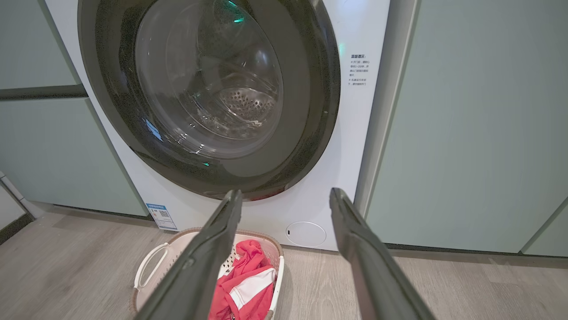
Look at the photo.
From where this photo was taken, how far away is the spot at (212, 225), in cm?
About 7.9 cm
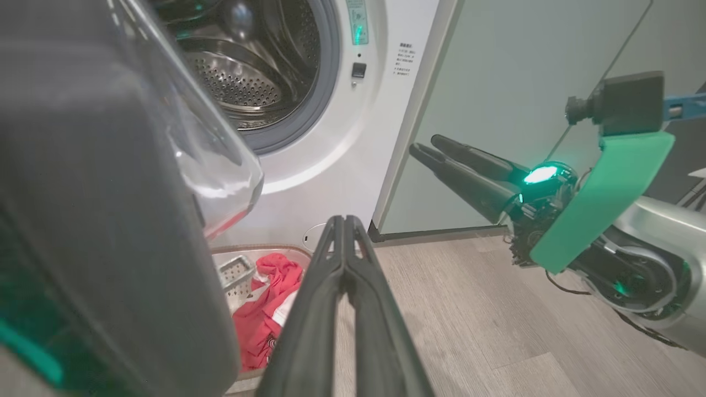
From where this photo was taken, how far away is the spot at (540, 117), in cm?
About 59.4 cm
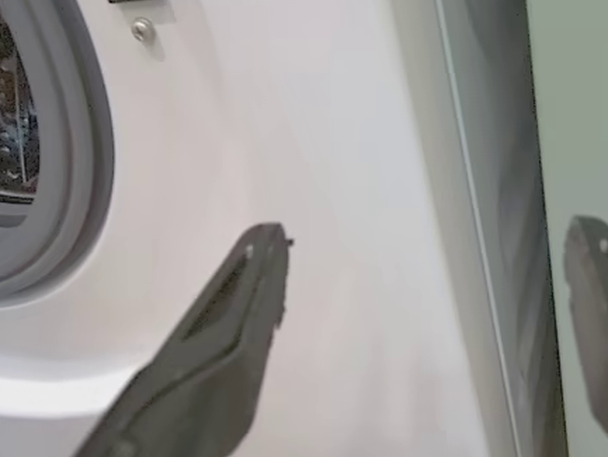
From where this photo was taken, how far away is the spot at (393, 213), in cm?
About 25.4 cm
